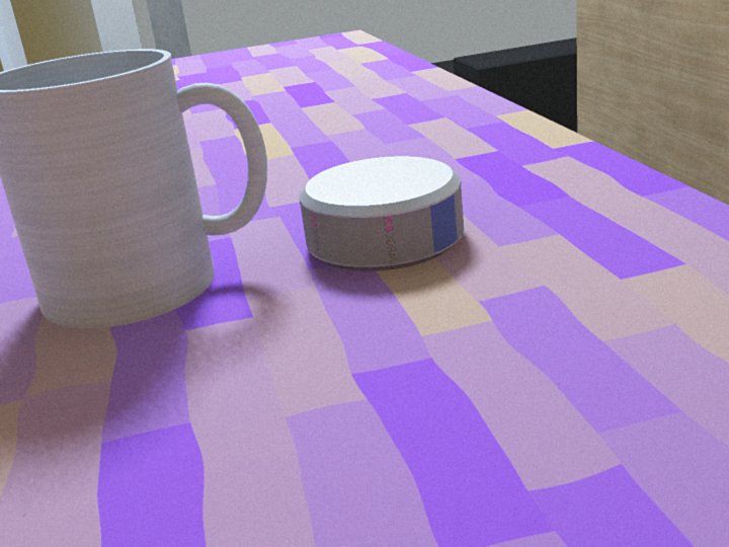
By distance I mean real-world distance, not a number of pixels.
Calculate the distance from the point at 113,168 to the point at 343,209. 0.108 m.
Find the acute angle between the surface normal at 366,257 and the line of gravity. 90°.
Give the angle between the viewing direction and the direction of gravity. 66°.
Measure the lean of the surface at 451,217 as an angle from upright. 0°.
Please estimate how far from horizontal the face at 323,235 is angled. 90°.
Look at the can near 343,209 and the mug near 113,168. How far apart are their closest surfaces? 0.019 m.
